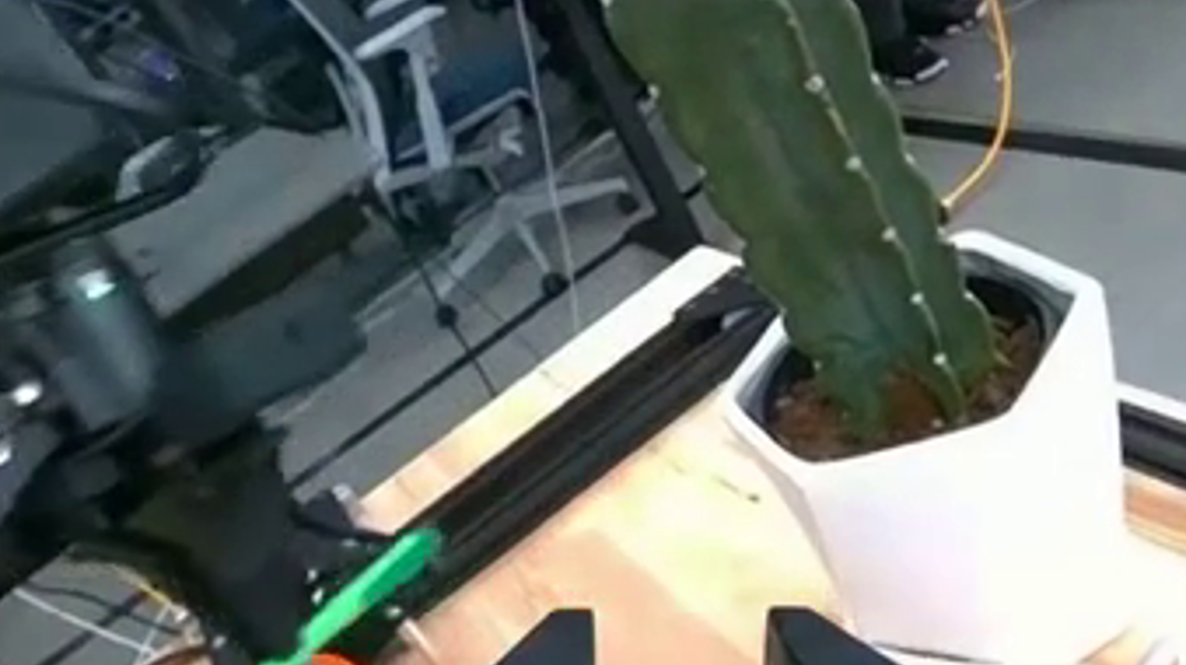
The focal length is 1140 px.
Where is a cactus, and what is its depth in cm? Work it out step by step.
Position in the image: (729, 15)
Edge pixels: (693, 153), (873, 76)
Size in pixels = sqrt((873 - 693)**2 + (153 - 76)**2) = 196 px
Actual size ~ 5.9 cm
Distance = focal length * actual size / size in pixels = 1140 * 5.9 / 196 = 34.3 cm
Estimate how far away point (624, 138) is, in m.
2.830
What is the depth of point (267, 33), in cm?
314.4
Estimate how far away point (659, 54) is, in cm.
33.8
